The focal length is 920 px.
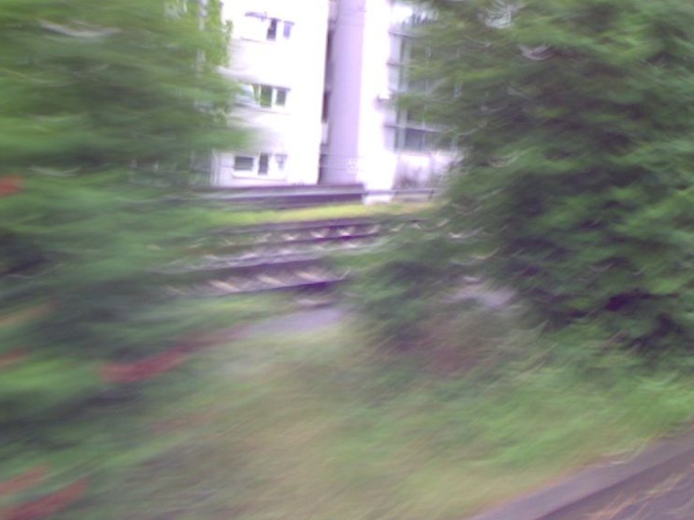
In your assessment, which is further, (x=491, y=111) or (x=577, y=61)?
(x=491, y=111)

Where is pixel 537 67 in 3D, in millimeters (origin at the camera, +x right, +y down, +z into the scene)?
(1026, -996, 4889)

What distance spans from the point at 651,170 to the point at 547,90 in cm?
80

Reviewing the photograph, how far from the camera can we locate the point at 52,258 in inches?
410

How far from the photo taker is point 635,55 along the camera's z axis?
4.65 meters

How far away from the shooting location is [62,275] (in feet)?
34.8

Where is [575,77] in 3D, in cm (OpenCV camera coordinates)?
(124, -96, 494)

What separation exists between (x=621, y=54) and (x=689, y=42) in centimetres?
90

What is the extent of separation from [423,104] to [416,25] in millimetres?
584

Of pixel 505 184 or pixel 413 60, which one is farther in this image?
pixel 413 60

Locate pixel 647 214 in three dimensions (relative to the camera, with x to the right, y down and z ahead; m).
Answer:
(1.60, -0.24, 4.96)

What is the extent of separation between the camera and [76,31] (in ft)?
9.95

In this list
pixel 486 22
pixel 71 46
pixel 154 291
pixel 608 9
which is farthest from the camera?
pixel 154 291

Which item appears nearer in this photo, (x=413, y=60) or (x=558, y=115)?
(x=558, y=115)

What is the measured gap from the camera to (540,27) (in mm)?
4636

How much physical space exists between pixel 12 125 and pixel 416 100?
10.2 feet

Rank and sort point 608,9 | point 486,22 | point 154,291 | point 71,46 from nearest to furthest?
point 71,46 < point 608,9 < point 486,22 < point 154,291

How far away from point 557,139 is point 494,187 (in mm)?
423

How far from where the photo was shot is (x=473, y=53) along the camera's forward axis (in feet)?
16.4

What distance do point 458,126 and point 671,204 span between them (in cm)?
143

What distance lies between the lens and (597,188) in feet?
16.8

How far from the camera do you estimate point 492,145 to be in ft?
17.8

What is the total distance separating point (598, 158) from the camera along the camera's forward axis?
16.5 ft
